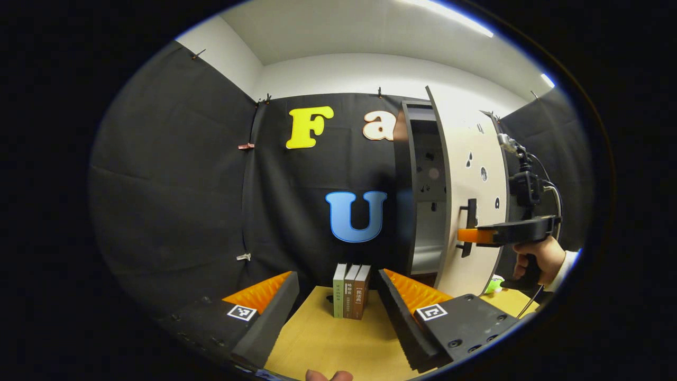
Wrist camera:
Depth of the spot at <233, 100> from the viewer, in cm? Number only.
65.4
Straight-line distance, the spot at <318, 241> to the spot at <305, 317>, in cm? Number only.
47.3
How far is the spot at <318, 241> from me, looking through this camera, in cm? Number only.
88.6
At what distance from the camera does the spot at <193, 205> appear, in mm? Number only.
477
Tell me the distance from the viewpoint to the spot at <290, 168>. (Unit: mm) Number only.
902
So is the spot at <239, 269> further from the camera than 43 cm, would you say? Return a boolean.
true
